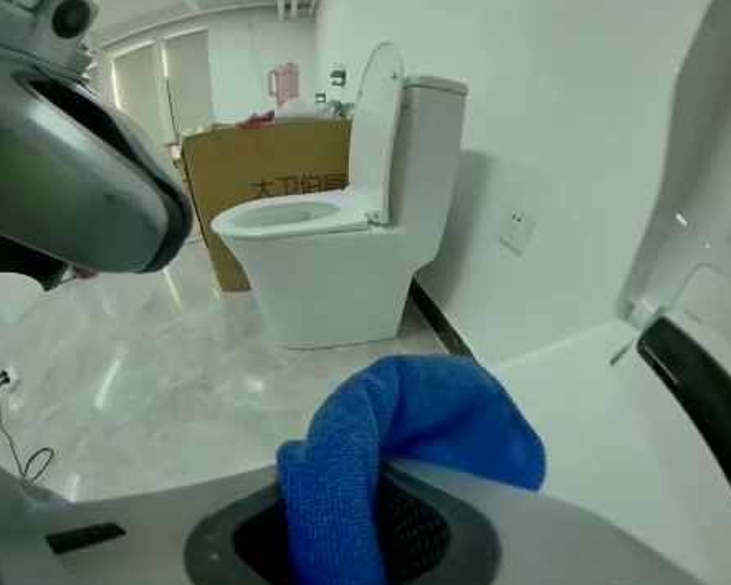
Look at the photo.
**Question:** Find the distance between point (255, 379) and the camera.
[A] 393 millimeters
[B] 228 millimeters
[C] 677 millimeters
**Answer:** C

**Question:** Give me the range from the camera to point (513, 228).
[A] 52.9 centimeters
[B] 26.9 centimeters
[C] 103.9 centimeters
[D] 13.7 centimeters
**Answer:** A

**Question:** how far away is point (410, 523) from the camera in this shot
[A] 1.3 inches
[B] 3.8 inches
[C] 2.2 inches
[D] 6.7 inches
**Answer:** C

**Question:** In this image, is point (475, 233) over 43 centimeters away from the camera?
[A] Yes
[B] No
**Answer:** A

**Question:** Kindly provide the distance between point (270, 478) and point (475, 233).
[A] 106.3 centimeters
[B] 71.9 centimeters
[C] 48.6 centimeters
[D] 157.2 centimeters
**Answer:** B

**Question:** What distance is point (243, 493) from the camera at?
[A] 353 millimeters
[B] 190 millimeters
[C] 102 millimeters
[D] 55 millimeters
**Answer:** D

